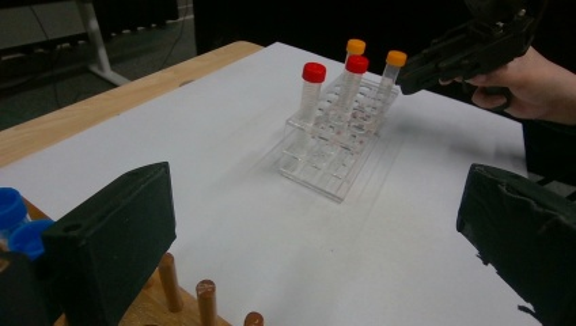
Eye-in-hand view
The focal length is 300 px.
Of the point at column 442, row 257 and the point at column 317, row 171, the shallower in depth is the point at column 442, row 257.
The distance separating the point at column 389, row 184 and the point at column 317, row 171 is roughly 8.7 cm.
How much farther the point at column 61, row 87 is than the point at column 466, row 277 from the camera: 128.0 cm.
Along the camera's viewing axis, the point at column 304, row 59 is 60.7 cm out.
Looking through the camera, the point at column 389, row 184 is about 34.8 cm away.
